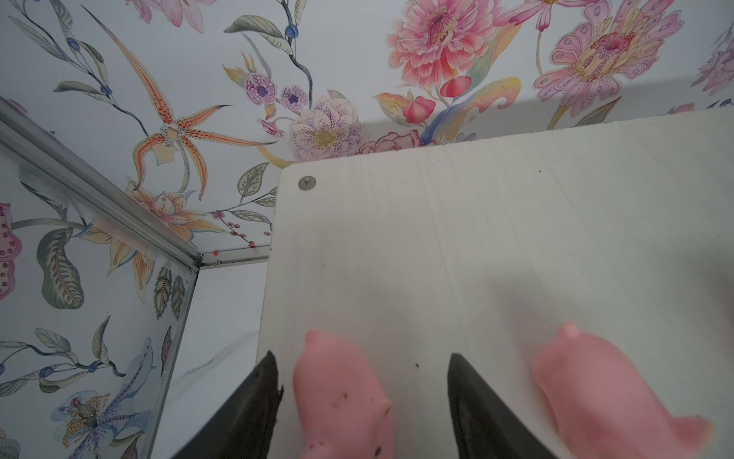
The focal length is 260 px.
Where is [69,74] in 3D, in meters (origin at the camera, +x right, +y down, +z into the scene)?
(-0.315, -0.149, 0.275)

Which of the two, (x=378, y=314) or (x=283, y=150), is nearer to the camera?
(x=378, y=314)

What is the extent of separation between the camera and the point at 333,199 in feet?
0.530

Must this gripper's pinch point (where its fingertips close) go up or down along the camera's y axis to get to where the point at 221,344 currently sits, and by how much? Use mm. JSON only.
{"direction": "down", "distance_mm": 152}

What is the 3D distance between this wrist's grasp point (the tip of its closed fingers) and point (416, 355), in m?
0.029

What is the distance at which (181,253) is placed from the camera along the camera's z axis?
52.7cm

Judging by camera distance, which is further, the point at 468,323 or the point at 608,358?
the point at 468,323

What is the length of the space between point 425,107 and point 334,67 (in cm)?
13.2

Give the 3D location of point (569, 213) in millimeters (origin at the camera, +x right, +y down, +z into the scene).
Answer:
(114, -5, 142)

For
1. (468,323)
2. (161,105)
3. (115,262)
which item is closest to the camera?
(468,323)

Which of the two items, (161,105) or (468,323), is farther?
(161,105)

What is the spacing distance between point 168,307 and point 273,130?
0.421 metres

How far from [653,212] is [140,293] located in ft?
2.154

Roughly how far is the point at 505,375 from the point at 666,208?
0.421 ft

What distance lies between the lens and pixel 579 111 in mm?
382

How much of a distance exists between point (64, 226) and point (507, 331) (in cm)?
53.9

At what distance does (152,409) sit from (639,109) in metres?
0.928

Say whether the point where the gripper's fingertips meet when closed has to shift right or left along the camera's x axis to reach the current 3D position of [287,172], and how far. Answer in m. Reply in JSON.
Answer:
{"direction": "left", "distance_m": 0.053}

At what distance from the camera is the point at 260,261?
0.545 metres

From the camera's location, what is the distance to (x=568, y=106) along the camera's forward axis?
37.4 cm

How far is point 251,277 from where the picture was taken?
522mm

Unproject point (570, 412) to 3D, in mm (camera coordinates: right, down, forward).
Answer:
(68, 58, 84)

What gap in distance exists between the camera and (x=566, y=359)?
8.8 centimetres

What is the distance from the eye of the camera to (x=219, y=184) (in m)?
0.425

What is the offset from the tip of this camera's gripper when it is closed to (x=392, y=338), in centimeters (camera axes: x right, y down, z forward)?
(1.3, -0.2, 2.2)

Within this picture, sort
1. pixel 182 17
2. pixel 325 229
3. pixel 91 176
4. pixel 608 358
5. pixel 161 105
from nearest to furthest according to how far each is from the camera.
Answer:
1. pixel 608 358
2. pixel 325 229
3. pixel 182 17
4. pixel 161 105
5. pixel 91 176

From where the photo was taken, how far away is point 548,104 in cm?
36.7
